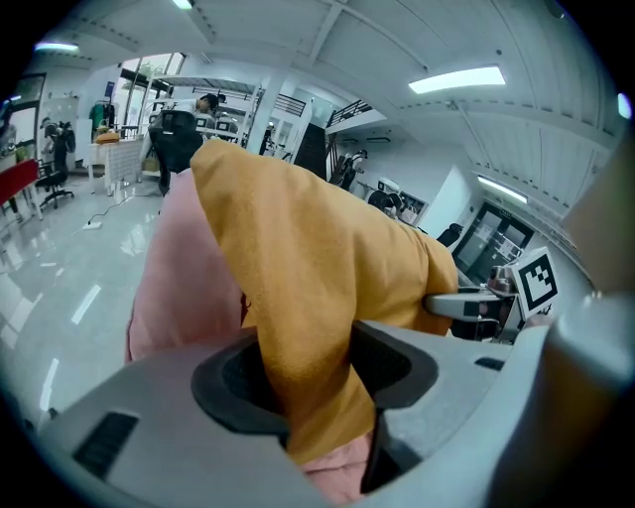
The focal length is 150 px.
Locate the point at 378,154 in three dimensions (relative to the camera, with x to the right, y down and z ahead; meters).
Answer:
(1.988, -3.070, 4.038)

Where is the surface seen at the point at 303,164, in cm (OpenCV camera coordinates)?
(-43.7, -302.9, 475.9)

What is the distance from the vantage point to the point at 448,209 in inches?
110.11

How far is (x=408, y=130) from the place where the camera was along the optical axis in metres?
2.565

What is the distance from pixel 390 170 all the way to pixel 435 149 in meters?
1.329

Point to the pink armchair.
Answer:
(190,289)

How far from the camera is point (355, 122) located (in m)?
3.613

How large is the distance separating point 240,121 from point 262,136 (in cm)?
47.1

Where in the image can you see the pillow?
(299, 249)

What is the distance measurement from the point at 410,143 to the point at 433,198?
1799mm

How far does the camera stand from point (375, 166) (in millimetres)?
4142

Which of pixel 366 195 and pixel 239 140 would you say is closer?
pixel 239 140

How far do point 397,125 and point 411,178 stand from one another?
1408 millimetres

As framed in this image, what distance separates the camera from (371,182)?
4258 millimetres

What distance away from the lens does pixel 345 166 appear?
3.873m

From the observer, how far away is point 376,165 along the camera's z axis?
4108 mm

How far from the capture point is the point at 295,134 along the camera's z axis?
5.070m
